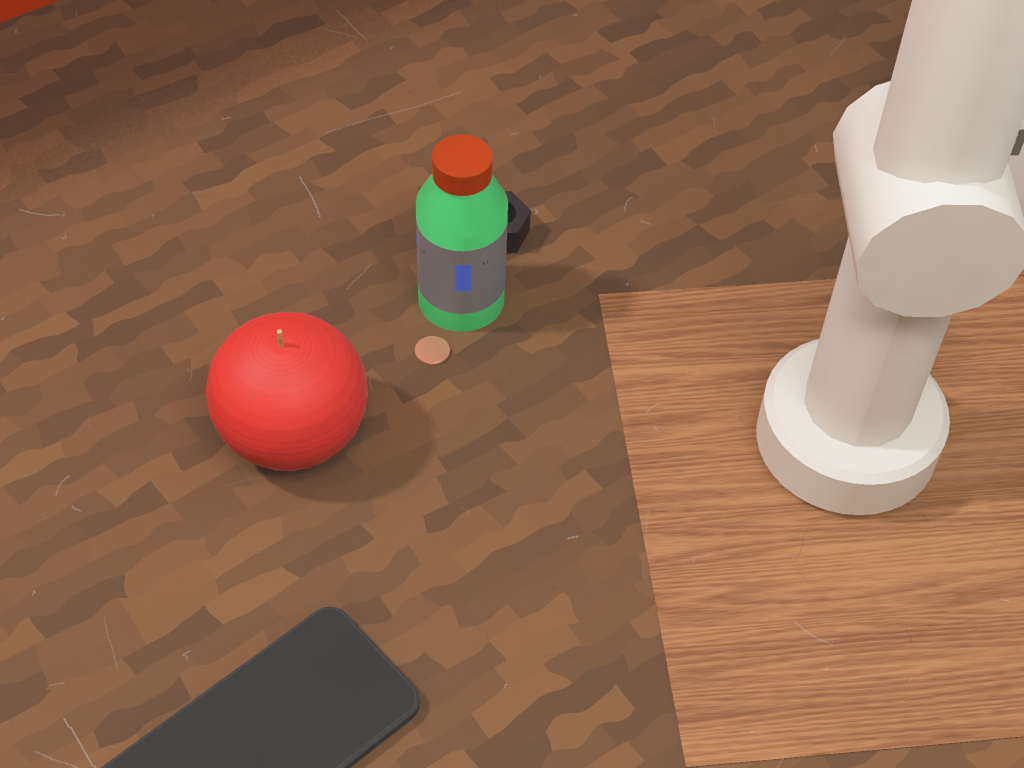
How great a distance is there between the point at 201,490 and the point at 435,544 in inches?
4.75

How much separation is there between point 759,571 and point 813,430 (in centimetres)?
7.4

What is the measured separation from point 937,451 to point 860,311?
11.0 centimetres

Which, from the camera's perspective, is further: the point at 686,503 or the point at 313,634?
the point at 686,503

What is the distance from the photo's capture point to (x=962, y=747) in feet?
2.40

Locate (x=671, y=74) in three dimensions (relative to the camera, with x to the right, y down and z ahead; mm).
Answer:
(99, -192, 1001)

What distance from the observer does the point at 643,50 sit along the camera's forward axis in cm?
101.3

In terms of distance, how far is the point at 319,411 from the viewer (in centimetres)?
76.5

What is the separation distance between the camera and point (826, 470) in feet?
2.56

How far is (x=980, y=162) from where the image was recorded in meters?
0.64

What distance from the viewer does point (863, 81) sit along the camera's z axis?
3.287 ft

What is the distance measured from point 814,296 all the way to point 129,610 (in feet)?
1.32

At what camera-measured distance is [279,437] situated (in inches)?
30.11

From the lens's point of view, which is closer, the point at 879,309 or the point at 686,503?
the point at 879,309

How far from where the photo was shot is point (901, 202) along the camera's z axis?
0.65 meters

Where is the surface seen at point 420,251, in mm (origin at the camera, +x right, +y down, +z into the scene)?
(-48, -69, 839)

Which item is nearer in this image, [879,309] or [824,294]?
[879,309]

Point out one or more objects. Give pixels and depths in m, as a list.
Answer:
- bottle (461, 237): 0.811 m
